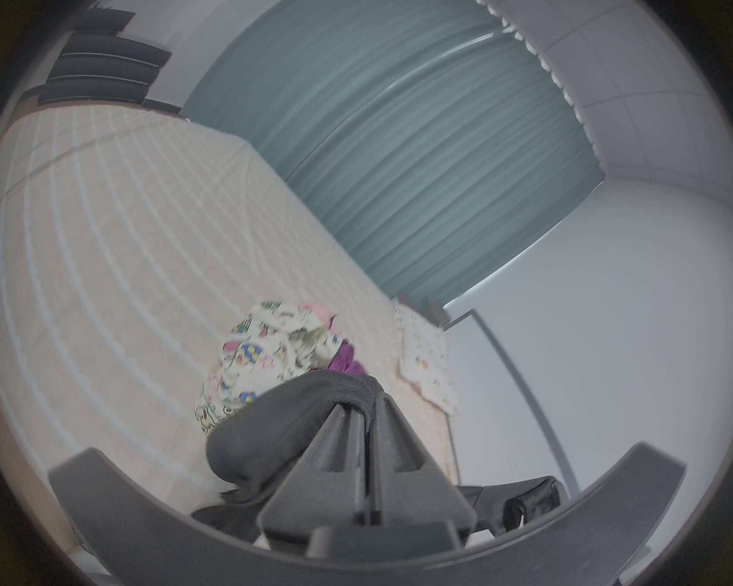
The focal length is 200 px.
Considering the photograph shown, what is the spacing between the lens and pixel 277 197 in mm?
905

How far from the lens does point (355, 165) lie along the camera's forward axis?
1341 millimetres

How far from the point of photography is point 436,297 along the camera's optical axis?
1.767m

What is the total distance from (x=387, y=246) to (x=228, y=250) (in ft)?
4.234

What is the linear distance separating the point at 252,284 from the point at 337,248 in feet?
2.501

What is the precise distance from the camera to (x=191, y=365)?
25.2 cm

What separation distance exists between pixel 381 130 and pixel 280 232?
115.8cm

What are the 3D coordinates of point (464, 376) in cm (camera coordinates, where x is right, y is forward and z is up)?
(56.6, 101.6, -48.0)

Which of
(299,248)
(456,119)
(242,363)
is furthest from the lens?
(456,119)

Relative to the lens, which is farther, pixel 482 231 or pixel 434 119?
pixel 482 231

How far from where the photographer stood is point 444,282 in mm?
1692

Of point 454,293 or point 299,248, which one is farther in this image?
point 454,293

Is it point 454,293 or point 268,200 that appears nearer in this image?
point 268,200

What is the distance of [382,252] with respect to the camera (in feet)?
5.319

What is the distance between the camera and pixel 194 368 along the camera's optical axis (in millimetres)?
253

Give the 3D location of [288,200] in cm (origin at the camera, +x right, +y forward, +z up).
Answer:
(-42.9, 99.1, 50.7)

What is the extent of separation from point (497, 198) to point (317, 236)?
142.5 centimetres

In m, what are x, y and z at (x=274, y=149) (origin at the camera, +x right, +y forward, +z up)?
(-0.744, 1.312, 1.170)

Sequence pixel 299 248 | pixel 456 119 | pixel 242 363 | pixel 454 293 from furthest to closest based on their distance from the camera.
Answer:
pixel 454 293
pixel 456 119
pixel 299 248
pixel 242 363

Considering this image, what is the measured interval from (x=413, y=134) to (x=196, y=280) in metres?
1.591

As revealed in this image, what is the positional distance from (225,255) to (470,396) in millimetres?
1201

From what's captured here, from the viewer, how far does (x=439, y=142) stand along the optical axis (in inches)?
47.23

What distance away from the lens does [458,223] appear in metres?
1.450
